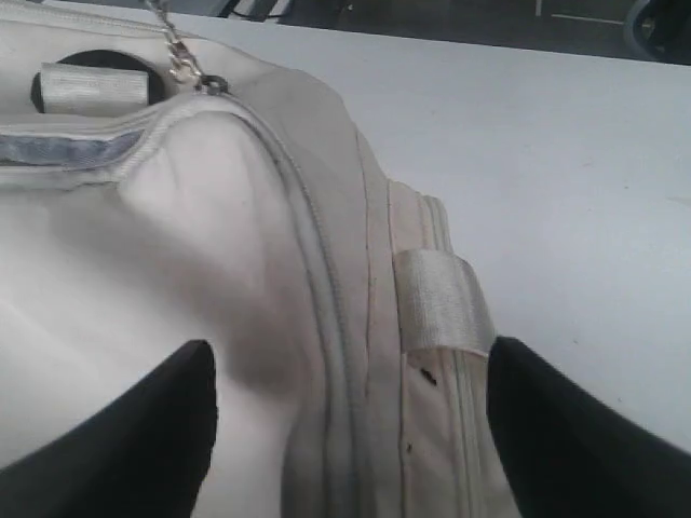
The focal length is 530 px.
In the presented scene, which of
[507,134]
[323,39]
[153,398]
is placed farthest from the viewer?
[323,39]

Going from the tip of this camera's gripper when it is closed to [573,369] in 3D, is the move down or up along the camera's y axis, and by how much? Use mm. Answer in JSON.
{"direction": "down", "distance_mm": 49}

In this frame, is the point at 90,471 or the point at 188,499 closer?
the point at 90,471

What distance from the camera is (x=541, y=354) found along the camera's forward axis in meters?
0.332

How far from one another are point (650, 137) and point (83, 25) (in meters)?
0.457

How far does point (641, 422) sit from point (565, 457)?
26.4 centimetres

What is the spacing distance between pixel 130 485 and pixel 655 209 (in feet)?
1.429

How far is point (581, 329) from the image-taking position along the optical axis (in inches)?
13.51

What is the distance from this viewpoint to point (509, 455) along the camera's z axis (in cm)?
11.0

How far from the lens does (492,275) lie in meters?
0.374

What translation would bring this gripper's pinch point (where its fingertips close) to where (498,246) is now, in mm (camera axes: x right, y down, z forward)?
(113, -24, 274)

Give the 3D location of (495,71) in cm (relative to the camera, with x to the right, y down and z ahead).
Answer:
(16.0, -17.3, 56.5)

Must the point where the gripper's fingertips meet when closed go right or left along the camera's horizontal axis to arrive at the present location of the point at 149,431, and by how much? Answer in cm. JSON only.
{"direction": "left", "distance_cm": 3.3}

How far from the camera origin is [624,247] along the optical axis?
39.0cm

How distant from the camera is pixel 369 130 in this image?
50.3cm

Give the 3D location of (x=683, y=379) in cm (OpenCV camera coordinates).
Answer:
(20.2, 8.5, 31.9)

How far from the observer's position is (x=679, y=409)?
12.07 inches

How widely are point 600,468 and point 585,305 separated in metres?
0.310

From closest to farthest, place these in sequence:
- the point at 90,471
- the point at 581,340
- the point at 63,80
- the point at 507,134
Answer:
1. the point at 90,471
2. the point at 63,80
3. the point at 581,340
4. the point at 507,134

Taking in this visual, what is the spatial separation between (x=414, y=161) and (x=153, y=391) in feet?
1.310

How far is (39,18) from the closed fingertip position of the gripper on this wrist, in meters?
0.201

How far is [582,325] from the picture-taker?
346mm

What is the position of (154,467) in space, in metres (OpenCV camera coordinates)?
(-0.031, 0.038, 0.088)

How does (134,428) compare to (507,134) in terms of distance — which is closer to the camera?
(134,428)

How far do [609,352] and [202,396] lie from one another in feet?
0.975

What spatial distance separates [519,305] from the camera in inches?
14.01

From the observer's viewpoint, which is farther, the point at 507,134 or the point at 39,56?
the point at 507,134
